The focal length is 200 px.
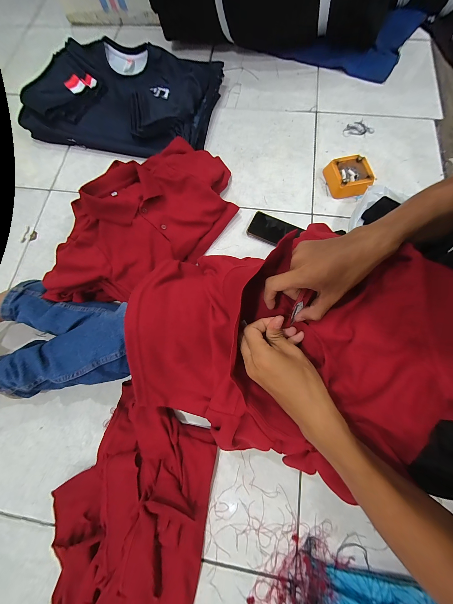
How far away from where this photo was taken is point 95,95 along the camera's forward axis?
62.0cm

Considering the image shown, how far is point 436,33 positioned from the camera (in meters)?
0.692

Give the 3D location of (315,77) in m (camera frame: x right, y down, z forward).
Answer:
(0.313, -0.793, 0.704)

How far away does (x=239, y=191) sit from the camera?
59.2 centimetres

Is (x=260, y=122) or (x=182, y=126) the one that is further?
(x=260, y=122)

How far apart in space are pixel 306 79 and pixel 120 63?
24.41 inches

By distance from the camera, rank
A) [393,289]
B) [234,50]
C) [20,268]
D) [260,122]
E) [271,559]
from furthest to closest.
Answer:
[234,50]
[260,122]
[20,268]
[271,559]
[393,289]

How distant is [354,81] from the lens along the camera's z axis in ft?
2.232

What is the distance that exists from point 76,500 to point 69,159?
881 millimetres

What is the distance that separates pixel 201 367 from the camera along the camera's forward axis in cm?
31.8

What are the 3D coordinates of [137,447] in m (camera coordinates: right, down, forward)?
(-0.180, 0.294, 0.402)

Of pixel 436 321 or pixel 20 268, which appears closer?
pixel 436 321

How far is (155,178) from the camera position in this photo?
0.499 meters

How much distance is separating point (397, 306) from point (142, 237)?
494 millimetres

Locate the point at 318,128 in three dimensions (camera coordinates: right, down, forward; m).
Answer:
(0.296, -0.559, 0.644)

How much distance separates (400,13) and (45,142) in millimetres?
1270

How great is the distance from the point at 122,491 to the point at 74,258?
1.619 ft

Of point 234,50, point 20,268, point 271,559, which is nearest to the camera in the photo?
point 271,559

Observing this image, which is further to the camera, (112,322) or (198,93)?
(198,93)

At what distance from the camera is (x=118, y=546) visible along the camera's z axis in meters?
0.359

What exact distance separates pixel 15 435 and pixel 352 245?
0.736 metres

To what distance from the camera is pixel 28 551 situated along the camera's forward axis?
14.96 inches

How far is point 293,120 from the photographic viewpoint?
66.4cm
